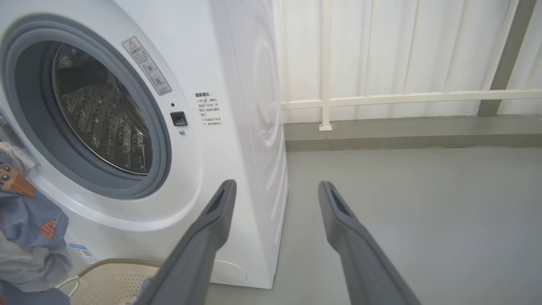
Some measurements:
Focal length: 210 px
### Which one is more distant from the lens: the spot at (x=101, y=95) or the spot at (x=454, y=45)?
The spot at (x=454, y=45).

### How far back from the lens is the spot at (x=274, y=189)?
About 55.4 cm.

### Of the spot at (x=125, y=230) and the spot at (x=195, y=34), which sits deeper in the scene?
The spot at (x=125, y=230).

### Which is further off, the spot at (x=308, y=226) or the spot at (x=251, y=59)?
The spot at (x=308, y=226).

